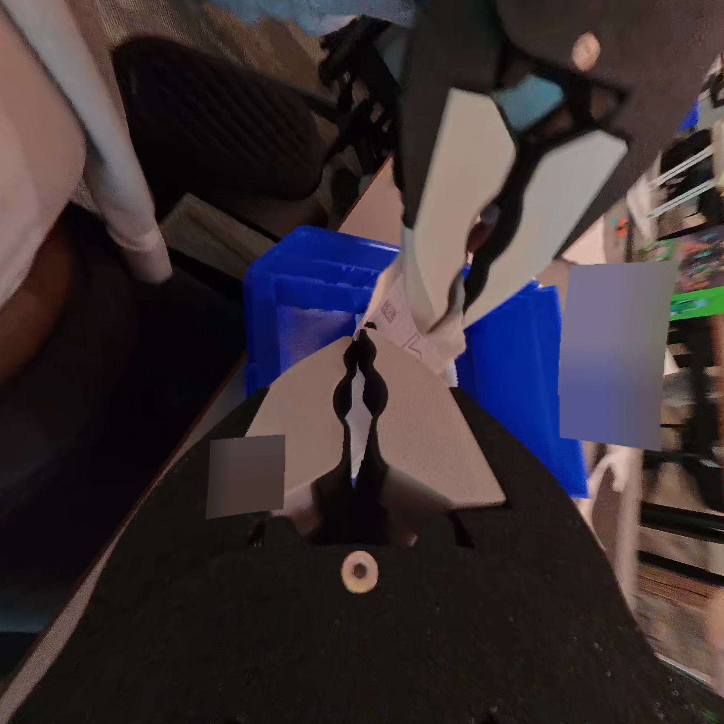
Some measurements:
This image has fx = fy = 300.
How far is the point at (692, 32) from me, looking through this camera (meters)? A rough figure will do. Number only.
0.08

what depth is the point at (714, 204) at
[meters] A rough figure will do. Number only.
2.07

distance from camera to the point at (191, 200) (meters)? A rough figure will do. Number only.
0.89

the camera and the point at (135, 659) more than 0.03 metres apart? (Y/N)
Y.

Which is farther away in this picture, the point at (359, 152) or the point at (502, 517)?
point at (359, 152)

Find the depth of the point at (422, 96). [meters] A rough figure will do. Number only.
0.09

